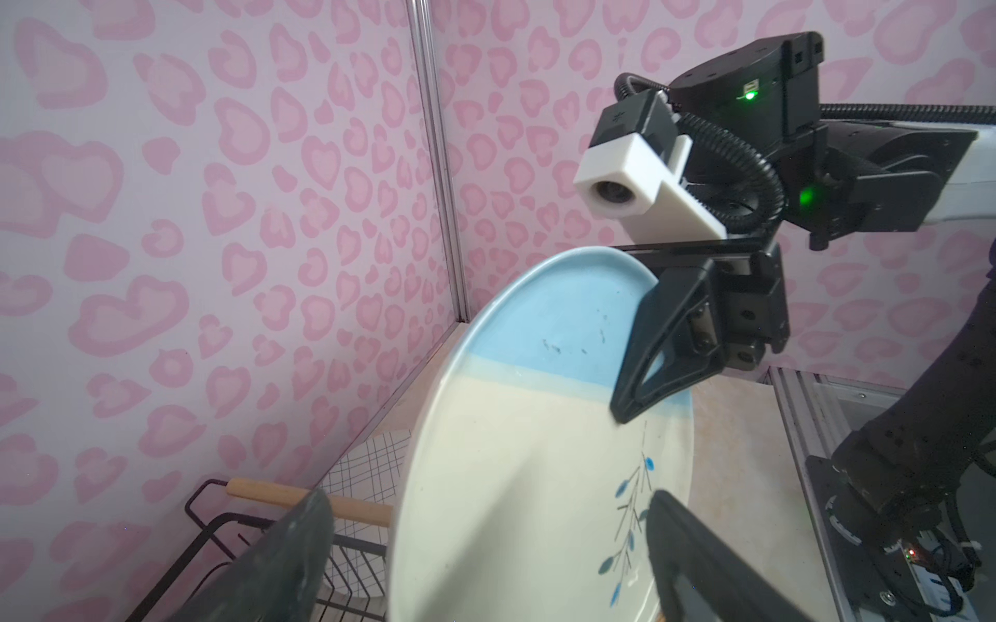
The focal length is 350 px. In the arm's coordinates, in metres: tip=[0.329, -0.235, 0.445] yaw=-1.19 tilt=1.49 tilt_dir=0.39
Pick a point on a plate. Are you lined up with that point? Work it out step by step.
Plate: at (520, 540)
Spot straight below the gripper: (497, 611)
Offset right in the picture ≈ 0.011 m
Offset up in the picture ≈ 0.019 m
Picture right, in the arm's axes = (cos(yaw), sin(yaw)) = (cos(-1.19), sin(-1.19)) = (0.372, -0.928)
Picture up, in the arm's axes = (-sin(yaw), cos(yaw)) = (0.928, 0.372)
Move = offset right × picture right + offset up × picture up = 0.011 × (0.372, -0.928) + 0.019 × (0.928, 0.372) = (0.022, -0.003) m
Target = tip + move = (0.329, -0.235) + (0.022, -0.003) = (0.351, -0.238) m
Distance to move = √(0.022² + (-0.003)²) = 0.022 m
Lined up (within 0.02 m)? 0.022 ≥ 0.02, so no
